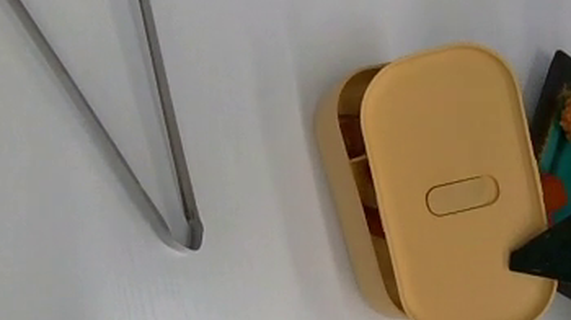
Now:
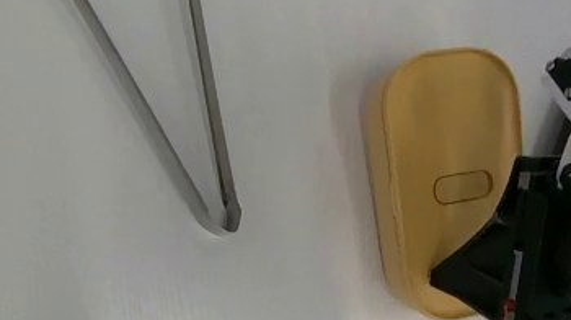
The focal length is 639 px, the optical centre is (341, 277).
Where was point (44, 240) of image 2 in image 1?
[1, 268]
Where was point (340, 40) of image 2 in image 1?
[300, 43]
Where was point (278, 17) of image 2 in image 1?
[235, 23]
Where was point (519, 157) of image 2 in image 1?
moved
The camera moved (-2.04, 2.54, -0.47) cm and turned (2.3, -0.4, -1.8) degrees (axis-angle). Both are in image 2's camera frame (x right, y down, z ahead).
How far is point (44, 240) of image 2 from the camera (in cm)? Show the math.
Same point in image 1: (1, 268)
Lens distortion: small
Corrected for the turn = (1, 268) rotated by (-2.3, 0.4, 1.8) degrees = (7, 283)
Disparity in y = 283 - 240 = 43 px
Pixels from centre = 283 - 277 = 6 px
Depth = (focal length · move down - pixels from centre · move ahead) / disparity = (639 · 2.54 - 6 · (-0.47)) / 43 = (1623.06 - (-2.82)) / 43 = 1625.88 / 43 = 37.8 cm
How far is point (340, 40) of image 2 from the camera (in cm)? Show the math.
Same point in image 1: (300, 43)
Lens distortion: small
Corrected for the turn = (300, 43) rotated by (-2.3, 0.4, 1.8) degrees = (312, 71)
Disparity in y = 71 - 40 = 31 px
Pixels from centre = 71 - 277 = -206 px
Depth = (focal length · move down - pixels from centre · move ahead) / disparity = (639 · 2.54 - (-206) · (-0.47)) / 31 = (1623.06 - 96.82) / 31 = 1526.24 / 31 = 49.2 cm
